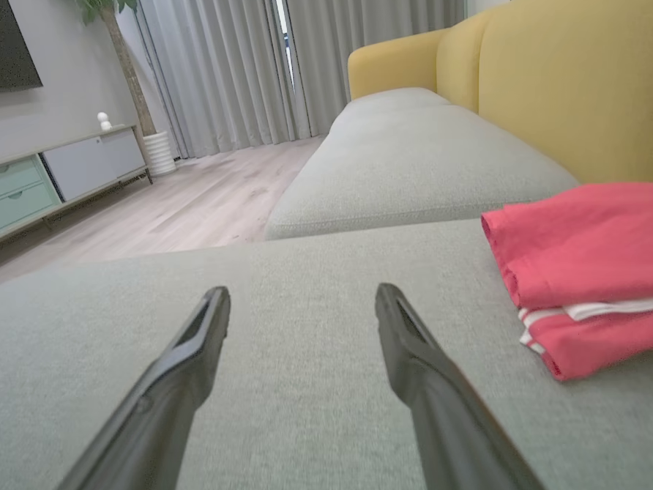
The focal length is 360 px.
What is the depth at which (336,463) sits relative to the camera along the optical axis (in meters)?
0.18

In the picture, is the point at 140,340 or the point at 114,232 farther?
the point at 114,232

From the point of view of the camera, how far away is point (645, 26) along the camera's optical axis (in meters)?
0.49

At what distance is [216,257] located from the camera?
44.7 centimetres

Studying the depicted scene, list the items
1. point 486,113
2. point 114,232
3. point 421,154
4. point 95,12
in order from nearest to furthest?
point 421,154 < point 486,113 < point 114,232 < point 95,12

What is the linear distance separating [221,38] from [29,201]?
7.848 feet

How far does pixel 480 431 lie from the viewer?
0.211 ft

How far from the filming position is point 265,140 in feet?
12.52

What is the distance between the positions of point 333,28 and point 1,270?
3.11 metres

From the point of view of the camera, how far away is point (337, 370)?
23.4 centimetres

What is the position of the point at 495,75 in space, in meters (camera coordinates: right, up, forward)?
(0.534, 0.539, 1.214)

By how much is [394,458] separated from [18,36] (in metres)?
3.21

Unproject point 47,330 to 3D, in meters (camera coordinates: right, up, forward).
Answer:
(-0.285, -0.087, 0.339)

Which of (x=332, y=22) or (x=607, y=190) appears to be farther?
(x=332, y=22)

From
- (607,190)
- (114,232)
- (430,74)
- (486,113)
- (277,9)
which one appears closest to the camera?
(607,190)

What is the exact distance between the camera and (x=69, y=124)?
258.1cm

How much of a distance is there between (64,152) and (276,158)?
1.50 m

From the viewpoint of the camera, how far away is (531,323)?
0.744 feet

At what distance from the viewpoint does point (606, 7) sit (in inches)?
22.63

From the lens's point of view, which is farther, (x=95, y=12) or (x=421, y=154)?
(x=95, y=12)

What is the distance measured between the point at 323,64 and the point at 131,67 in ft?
5.54

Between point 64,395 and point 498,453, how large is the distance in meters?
0.31

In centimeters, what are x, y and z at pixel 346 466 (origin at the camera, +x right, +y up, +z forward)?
(1.0, -11.4, 17.9)
